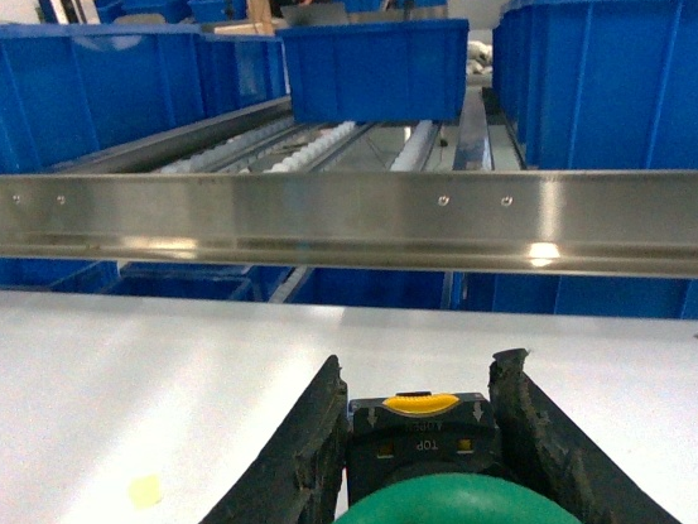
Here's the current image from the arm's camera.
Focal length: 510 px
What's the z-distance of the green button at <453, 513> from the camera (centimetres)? 6.5 cm from the camera.
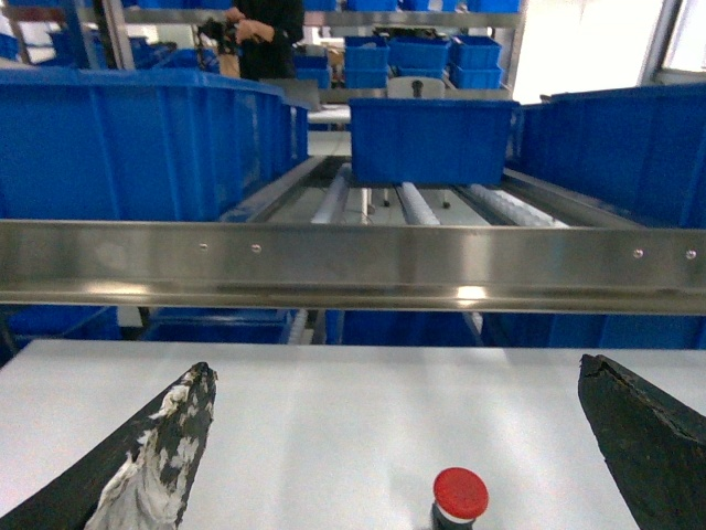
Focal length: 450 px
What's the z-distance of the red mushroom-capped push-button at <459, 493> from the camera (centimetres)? 30.9 cm from the camera.
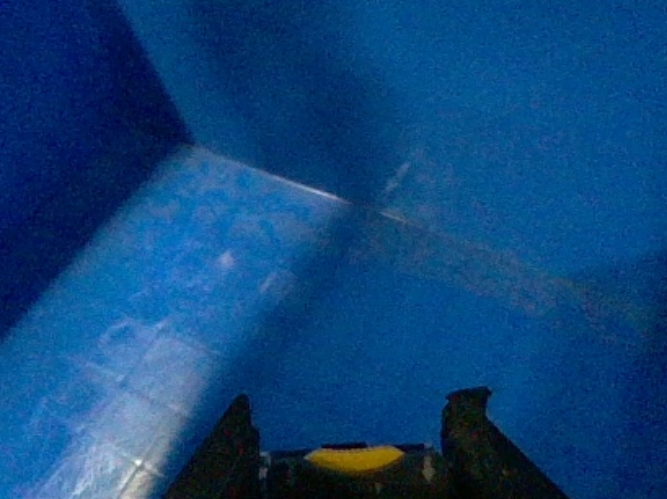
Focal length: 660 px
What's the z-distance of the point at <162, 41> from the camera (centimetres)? 34.8 cm from the camera.
